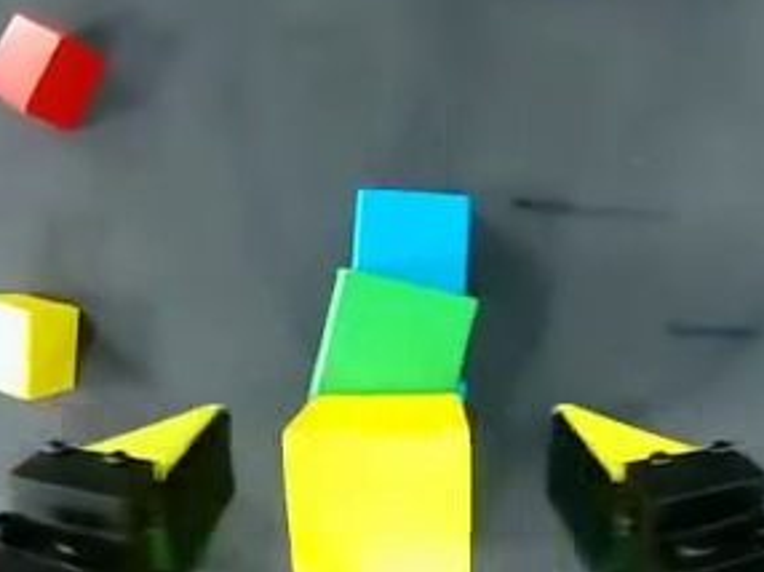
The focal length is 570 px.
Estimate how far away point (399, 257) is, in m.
0.144
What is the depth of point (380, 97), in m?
0.179
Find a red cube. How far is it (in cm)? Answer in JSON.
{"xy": [46, 70], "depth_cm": 15.6}
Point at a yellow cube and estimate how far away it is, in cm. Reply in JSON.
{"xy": [377, 466], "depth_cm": 8.2}
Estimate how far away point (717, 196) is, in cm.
17.2
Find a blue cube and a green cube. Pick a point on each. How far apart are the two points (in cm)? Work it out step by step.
Blue cube: at (407, 233), depth ≈ 14.4 cm
Green cube: at (396, 338), depth ≈ 11.4 cm
Offset in the image plane ≈ 2.0 cm
Depth offset = 14.4 − 11.4 = 3.0 cm
Straight-line distance = √(offset in the image plane² + depth offset²) = √(2.0² + 3.0²) = 3.6 cm
